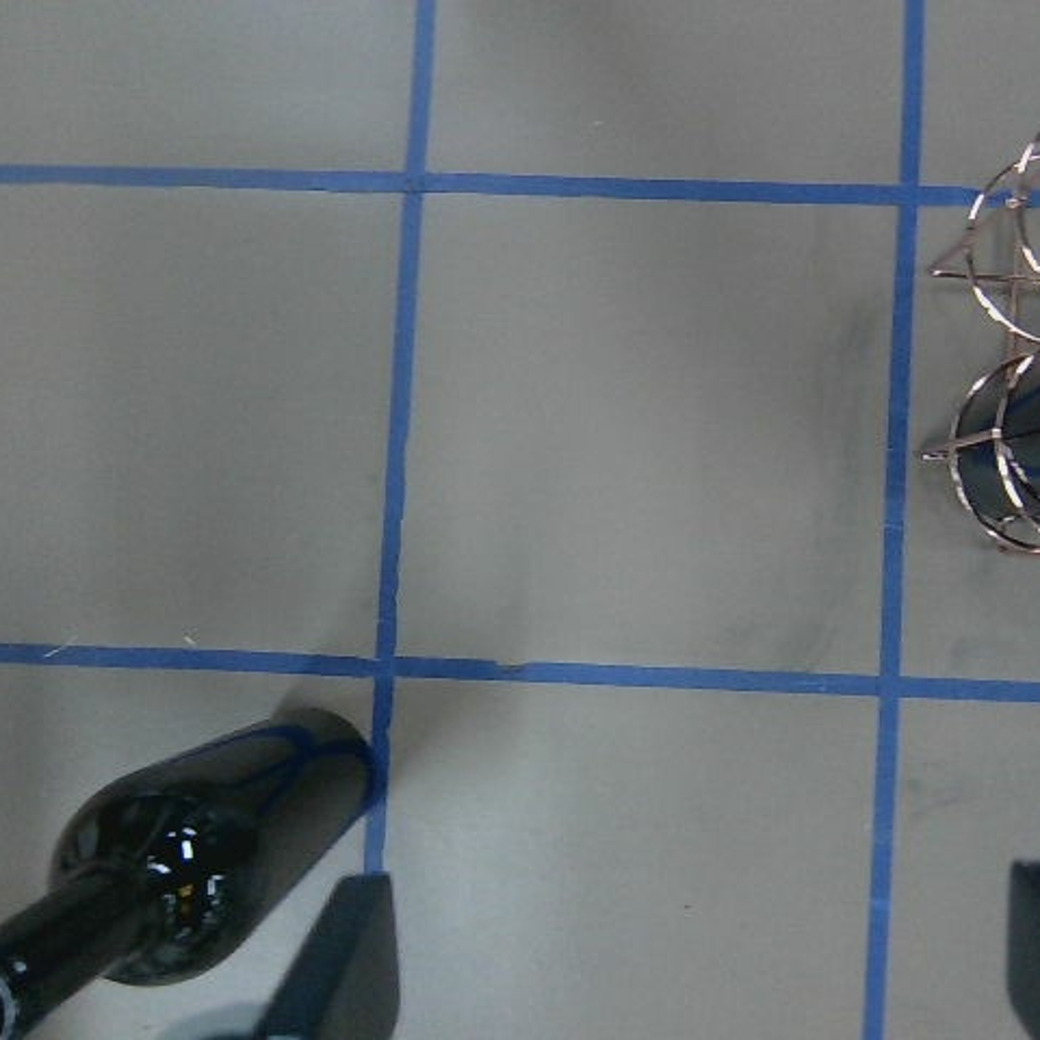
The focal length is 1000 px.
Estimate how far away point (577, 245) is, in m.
0.492
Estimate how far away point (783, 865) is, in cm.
48.2
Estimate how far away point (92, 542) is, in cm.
49.5
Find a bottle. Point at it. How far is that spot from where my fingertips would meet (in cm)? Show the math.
Where the fingertips would meet: at (696, 890), depth: about 16.0 cm
Bottle: at (174, 861), depth: about 32.0 cm
Forward = object depth - fingertip depth = 32.0 - 16.0 = 16.0 cm
Right of the fingertips: about -15.6 cm
Down from the fingertips: about 5.1 cm
Distance = sqrt(forward^2 + right^2 + down^2) = sqrt(16.0^2 + (-15.6)^2 + 5.1^2) = 22.9 cm
